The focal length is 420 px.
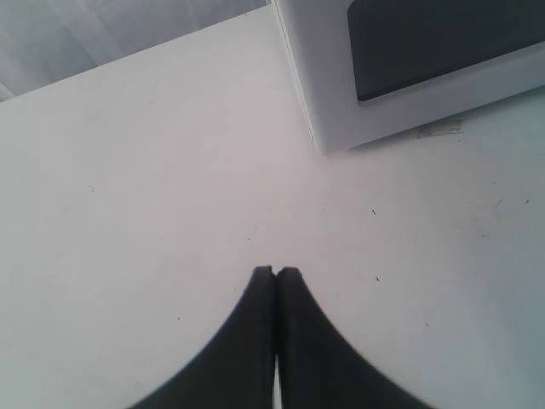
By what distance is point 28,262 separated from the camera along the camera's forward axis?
0.539 meters

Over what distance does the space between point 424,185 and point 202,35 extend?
1.616 feet

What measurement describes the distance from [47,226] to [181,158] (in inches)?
7.88

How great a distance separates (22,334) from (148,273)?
0.155 metres

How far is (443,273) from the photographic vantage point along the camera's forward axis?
401 mm

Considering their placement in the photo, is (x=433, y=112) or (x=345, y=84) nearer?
(x=345, y=84)

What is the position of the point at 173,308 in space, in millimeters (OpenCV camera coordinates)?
(-105, 131, 451)

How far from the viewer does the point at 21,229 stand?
57.7 centimetres

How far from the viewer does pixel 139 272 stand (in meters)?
0.489

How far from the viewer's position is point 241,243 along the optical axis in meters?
0.477

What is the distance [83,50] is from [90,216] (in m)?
0.392

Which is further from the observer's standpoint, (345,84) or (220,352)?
(345,84)

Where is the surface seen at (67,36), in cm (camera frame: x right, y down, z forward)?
(-37.0, -27.2, 77.2)

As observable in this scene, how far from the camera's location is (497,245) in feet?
1.326

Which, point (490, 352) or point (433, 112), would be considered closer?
point (490, 352)

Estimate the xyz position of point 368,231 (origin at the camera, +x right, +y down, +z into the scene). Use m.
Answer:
(0.104, 0.049, 0.446)

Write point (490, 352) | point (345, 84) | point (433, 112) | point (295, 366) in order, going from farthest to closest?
point (433, 112), point (345, 84), point (490, 352), point (295, 366)

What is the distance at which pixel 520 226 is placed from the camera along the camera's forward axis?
1.346 ft

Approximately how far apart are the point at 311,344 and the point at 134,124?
2.057ft

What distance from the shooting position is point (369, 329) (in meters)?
0.388

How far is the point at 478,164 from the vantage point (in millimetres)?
462

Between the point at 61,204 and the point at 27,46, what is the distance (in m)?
0.372

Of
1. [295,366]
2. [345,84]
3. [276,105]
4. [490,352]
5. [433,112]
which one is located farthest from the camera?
[276,105]
